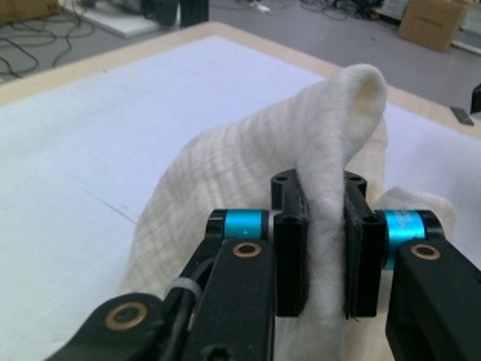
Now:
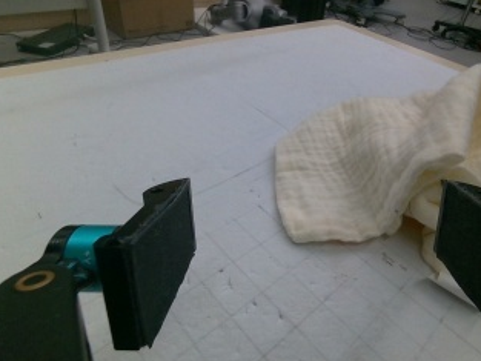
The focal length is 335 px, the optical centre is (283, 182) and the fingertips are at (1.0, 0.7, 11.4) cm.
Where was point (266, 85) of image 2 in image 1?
[124, 155]
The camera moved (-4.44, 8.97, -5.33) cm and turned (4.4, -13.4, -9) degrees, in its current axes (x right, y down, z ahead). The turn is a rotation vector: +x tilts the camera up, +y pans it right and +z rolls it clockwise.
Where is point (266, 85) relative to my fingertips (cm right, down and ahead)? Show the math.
In image 1: (124, 155)
Lens distortion: small
Corrected for the turn = (124, 155) rotated by (-4.4, 13.4, 9) degrees = (216, 165)
Shift in y = 165 - 85 = 80 px
Pixels from centre = 165 - 182 = -17 px
Depth = (focal length · move down - pixels from centre · move ahead) / shift = (335 · 8.97 - (-17) · (-5.33)) / 80 = (3004.95 - 90.61) / 80 = 2914.34 / 80 = 36.4 cm
Right of the camera ≈ -1.8 cm
Down from the camera ≈ -10.7 cm
From the fingertips = (right, down, depth) - fingertips = (-1.8, -10.7, 36.4) - (1.0, 0.7, 11.4) = (-2.8, -11.4, 25.0) cm
Between the fingers? no
